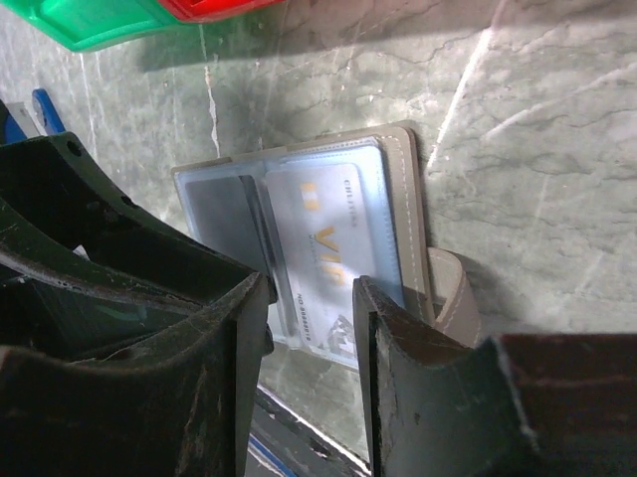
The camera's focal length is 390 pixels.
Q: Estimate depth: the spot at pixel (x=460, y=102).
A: Approximately 112 millimetres.
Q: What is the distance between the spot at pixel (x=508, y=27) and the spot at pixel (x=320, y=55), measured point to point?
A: Approximately 65 millimetres.
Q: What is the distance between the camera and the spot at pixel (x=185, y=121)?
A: Approximately 217 millimetres.
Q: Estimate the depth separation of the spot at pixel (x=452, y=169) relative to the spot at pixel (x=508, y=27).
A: Approximately 22 millimetres.
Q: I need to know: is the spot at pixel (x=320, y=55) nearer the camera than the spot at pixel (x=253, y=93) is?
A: Yep.
